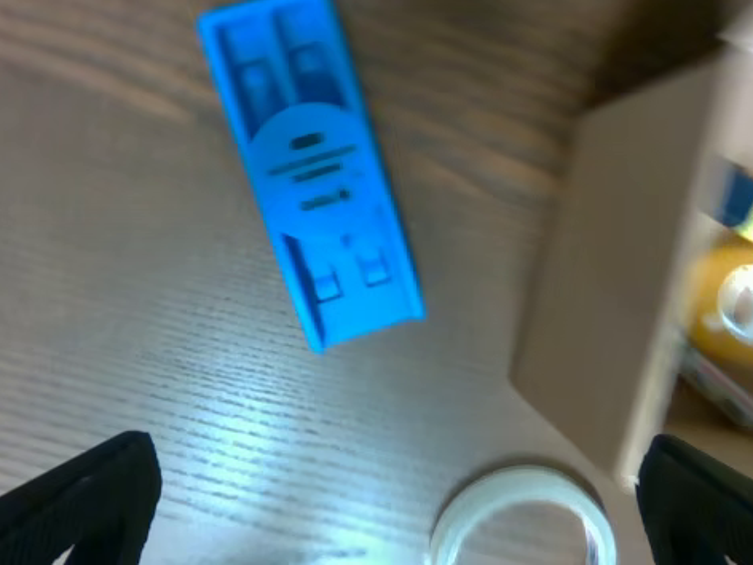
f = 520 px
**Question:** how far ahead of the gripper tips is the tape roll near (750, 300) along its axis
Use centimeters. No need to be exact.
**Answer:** 15

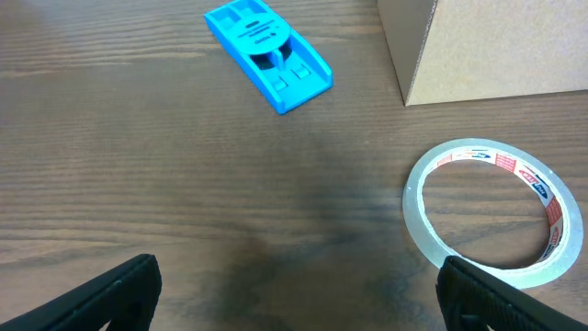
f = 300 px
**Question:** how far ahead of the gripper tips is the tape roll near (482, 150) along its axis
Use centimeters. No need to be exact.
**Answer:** 11

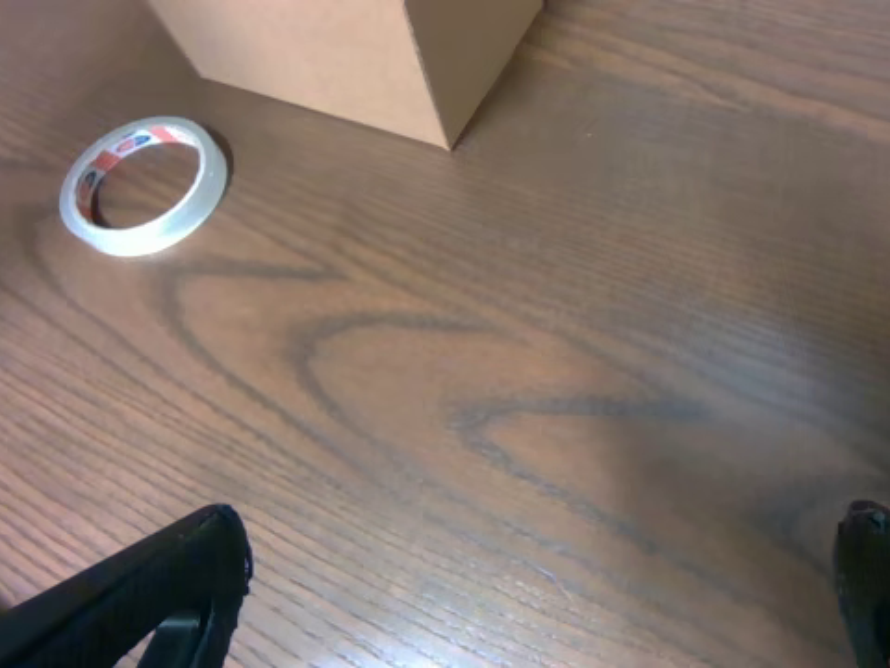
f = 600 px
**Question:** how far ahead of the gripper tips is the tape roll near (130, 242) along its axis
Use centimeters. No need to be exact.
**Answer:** 25

